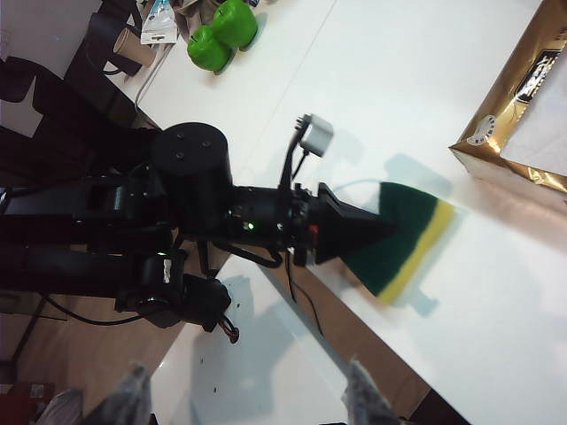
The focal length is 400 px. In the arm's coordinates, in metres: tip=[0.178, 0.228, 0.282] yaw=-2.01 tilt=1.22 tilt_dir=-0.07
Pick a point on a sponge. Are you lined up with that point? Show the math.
Sponge: pixel (403, 234)
Where the gripper would land, going straight down: (560, 417)
Offset right in the image ≈ -0.084 m
Offset up in the image ≈ 0.154 m
Image right, in the arm's axes = (cos(yaw), sin(yaw)) = (cos(-2.01), sin(-2.01)) = (-0.425, -0.905)
Image up, in the arm's axes = (-sin(yaw), cos(yaw)) = (0.905, -0.425)
Move = offset right · image right + offset up · image up = -0.084 · (-0.425, -0.905) + 0.154 · (0.905, -0.425) = (0.175, 0.011) m
Target = tip + move = (0.178, 0.228) + (0.175, 0.011) = (0.353, 0.239) m
Distance to move = √(0.175² + 0.011²) = 0.175 m
Lined up (within 0.02 m)? 0.175 ≥ 0.02, so no
